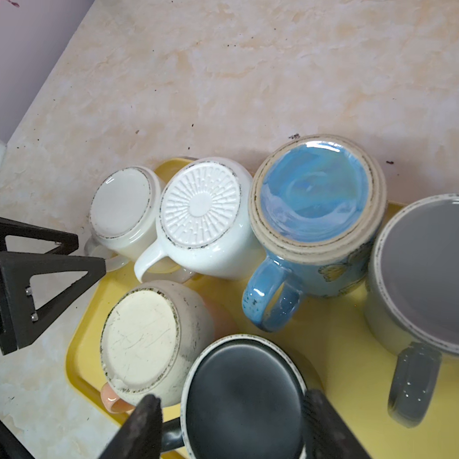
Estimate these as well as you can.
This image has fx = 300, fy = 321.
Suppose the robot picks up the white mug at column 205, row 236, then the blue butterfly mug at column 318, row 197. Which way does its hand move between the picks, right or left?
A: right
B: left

A

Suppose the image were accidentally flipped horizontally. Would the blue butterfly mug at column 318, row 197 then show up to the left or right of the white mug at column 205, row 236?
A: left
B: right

A

